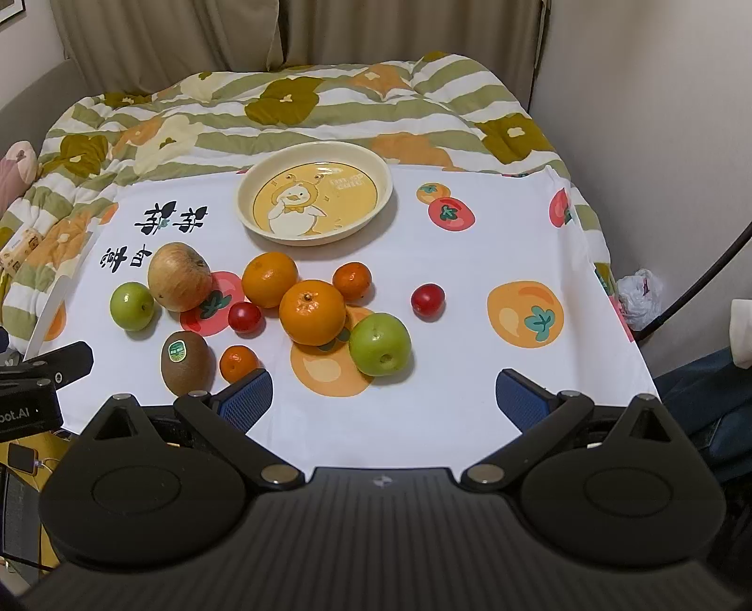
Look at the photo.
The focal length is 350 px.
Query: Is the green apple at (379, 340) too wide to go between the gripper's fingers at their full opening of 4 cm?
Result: yes
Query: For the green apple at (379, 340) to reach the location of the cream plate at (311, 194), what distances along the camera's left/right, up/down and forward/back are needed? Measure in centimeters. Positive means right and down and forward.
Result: -8.9, -16.4, 16.2
